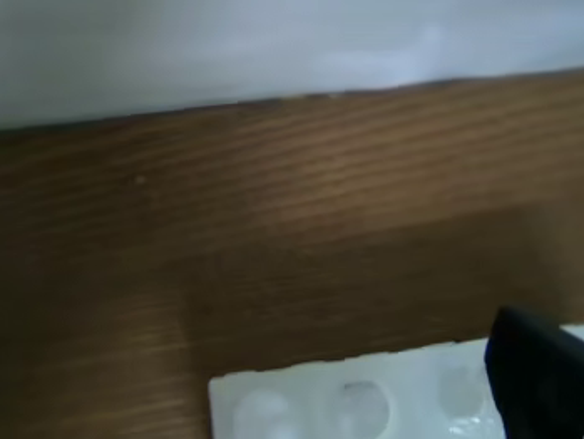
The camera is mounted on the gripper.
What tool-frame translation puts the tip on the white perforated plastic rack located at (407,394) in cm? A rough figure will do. 5 cm right / 7 cm down / 4 cm forward
